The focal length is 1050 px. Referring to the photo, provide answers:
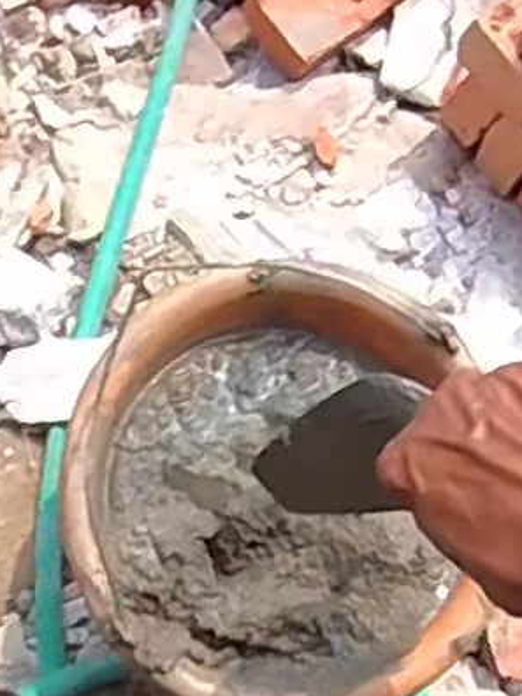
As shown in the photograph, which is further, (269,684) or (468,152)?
(468,152)

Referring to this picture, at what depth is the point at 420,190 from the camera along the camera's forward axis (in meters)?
0.84

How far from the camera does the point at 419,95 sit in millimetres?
872

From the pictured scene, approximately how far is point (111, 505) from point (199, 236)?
0.917ft

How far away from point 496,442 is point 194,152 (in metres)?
0.53

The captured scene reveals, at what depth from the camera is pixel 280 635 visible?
0.60m

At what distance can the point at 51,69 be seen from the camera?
35.37 inches

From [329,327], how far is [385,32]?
35.9 centimetres

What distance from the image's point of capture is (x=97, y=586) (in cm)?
56.1

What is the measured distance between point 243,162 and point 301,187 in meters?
0.05

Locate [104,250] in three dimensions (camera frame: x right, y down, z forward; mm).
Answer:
(-120, -75, 804)

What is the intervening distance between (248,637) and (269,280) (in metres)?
0.20

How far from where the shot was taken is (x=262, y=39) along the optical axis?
86.2cm

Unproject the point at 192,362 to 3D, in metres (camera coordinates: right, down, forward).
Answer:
(-0.042, 0.009, 0.642)

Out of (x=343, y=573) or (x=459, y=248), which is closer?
(x=343, y=573)

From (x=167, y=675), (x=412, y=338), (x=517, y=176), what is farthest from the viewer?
(x=517, y=176)

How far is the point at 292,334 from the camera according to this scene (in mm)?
660

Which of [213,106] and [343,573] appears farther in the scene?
[213,106]

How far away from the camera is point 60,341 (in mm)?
744

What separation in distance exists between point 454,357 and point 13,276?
0.34m

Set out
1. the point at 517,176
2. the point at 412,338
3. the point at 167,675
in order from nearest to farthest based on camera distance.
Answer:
1. the point at 167,675
2. the point at 412,338
3. the point at 517,176

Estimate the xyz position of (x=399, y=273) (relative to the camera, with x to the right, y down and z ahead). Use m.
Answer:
(0.108, -0.058, 0.813)

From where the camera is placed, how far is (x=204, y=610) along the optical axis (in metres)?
0.57
